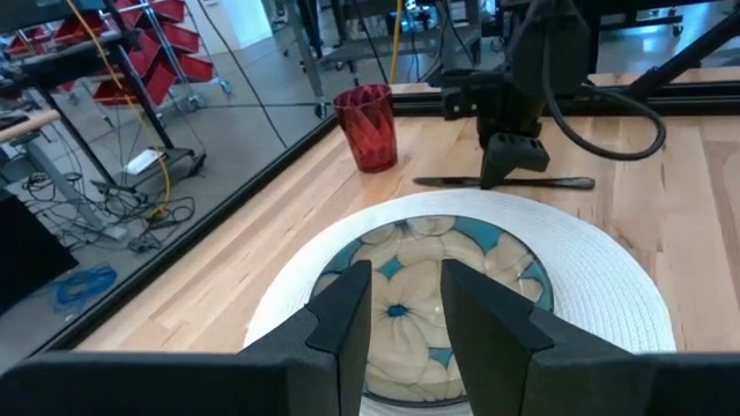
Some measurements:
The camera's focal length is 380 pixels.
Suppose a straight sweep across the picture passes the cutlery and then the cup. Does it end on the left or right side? Left
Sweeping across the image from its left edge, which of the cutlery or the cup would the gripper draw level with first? The cup
